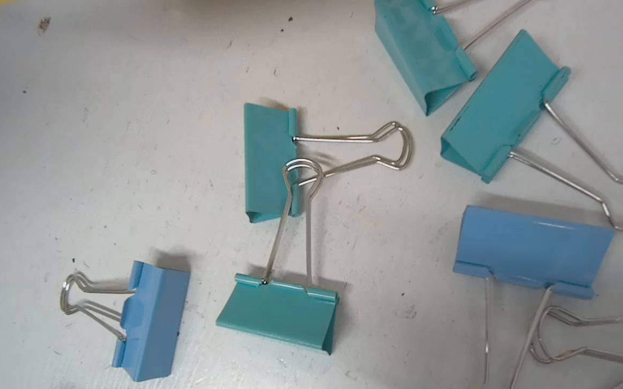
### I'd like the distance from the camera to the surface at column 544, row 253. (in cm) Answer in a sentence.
From where the picture was taken, the surface at column 544, row 253 is about 12.7 centimeters away.

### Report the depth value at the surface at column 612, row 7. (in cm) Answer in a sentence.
The distance from the camera to the surface at column 612, row 7 is 15.6 centimeters.

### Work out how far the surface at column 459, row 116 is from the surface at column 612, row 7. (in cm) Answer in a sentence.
A string stretched from the surface at column 459, row 116 to the surface at column 612, row 7 would measure 7.7 centimeters.

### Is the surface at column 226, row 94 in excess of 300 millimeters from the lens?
Nope

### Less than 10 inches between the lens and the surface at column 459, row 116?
Yep

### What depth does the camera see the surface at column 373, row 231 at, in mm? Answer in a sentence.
The camera sees the surface at column 373, row 231 at a depth of 157 millimeters.

